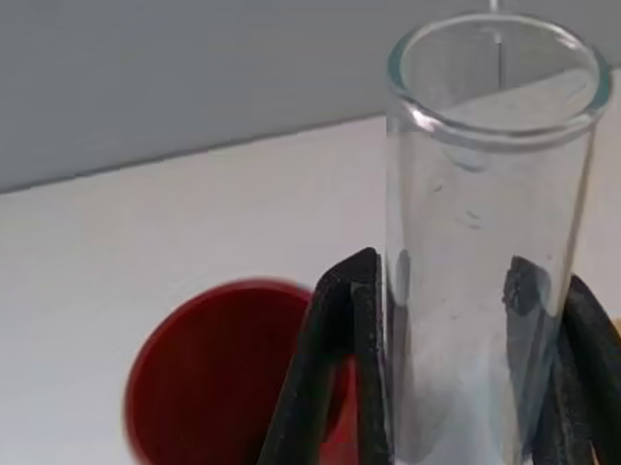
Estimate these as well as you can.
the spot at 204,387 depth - 34.0 cm
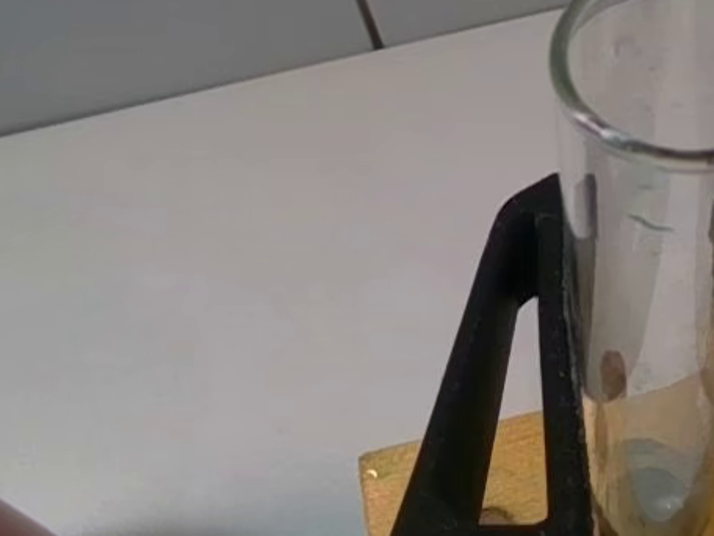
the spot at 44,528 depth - 25.5 cm
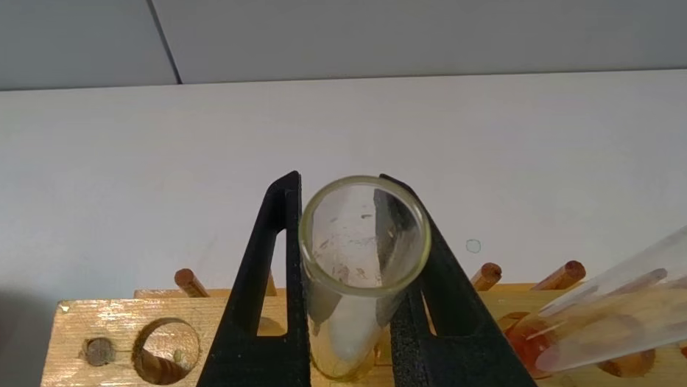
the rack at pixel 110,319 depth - 16.0 cm
